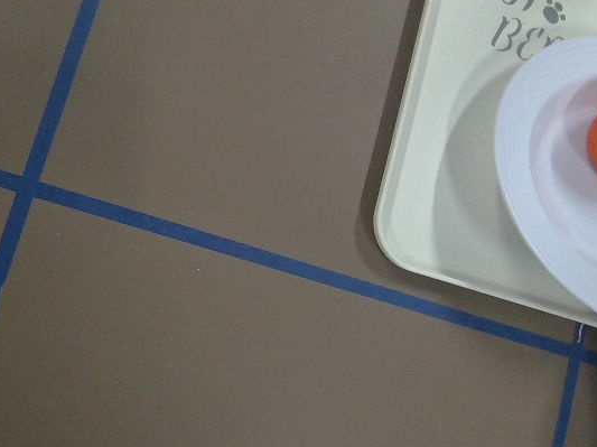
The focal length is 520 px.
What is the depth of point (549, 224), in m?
0.370
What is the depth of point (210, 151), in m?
0.335
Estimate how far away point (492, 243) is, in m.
0.369
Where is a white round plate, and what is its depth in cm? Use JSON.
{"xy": [551, 185], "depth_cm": 37.8}
